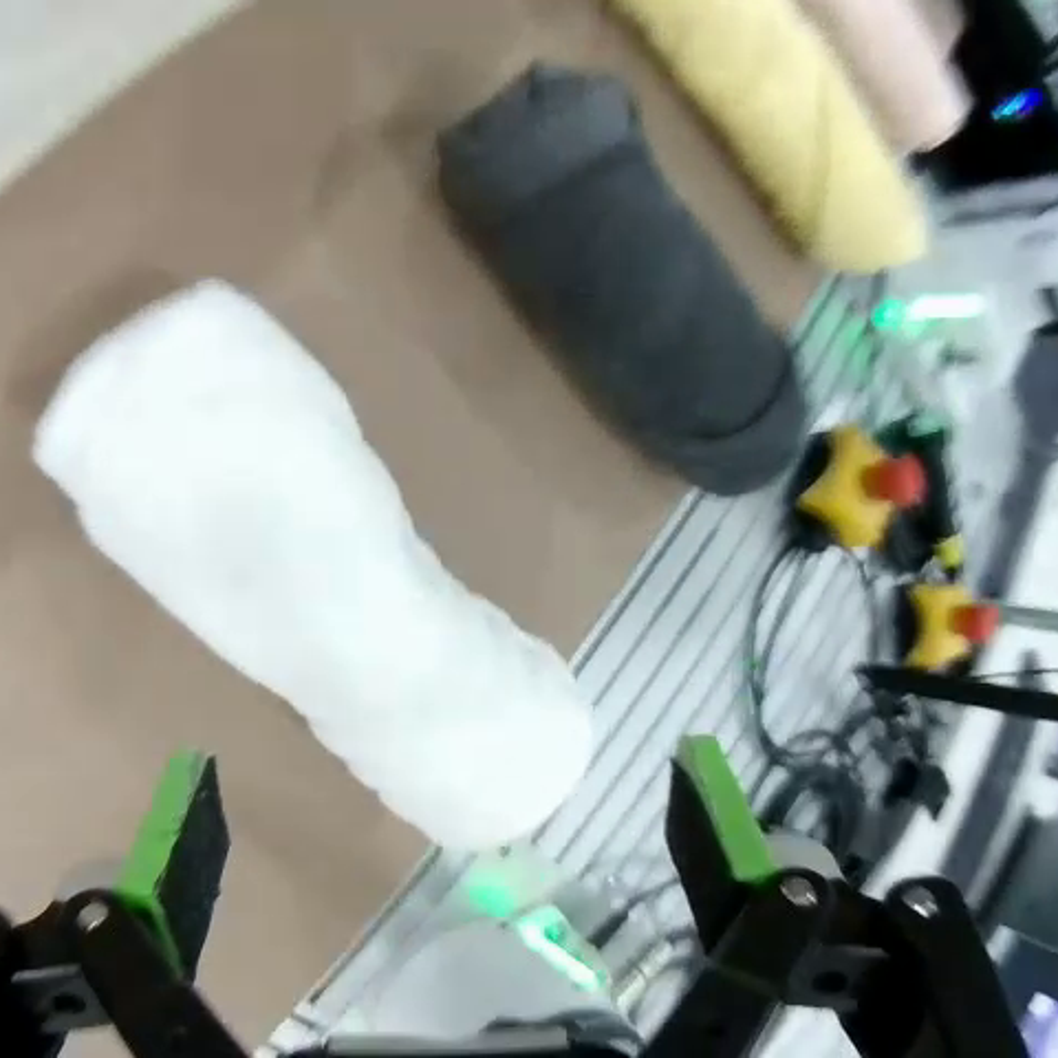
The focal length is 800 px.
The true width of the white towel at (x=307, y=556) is 7.4 cm.
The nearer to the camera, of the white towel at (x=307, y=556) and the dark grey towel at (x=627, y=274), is the white towel.
